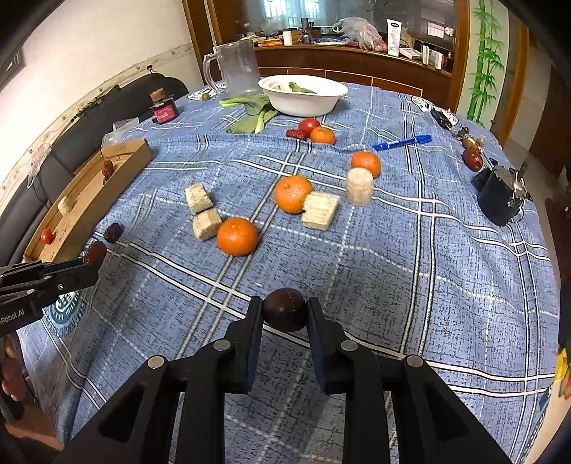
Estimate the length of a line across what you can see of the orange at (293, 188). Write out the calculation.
Physical size: about 3.6 cm
Opposite edges: (283, 210), (300, 175)
Size in the image = sqrt((300 - 283)^2 + (210 - 175)^2) = 39 px
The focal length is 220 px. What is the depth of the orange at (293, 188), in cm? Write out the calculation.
Distance from the camera = focal length * physical size / size in the image = 220 * 3.6 / 39 = 20.3 cm
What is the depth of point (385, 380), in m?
0.062
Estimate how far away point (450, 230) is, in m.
0.165
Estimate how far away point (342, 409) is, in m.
0.108
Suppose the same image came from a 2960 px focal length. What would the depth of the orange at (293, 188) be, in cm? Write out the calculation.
Distance from the camera = focal length * physical size / size in the image = 2960 * 3.6 / 39 = 273.2 cm
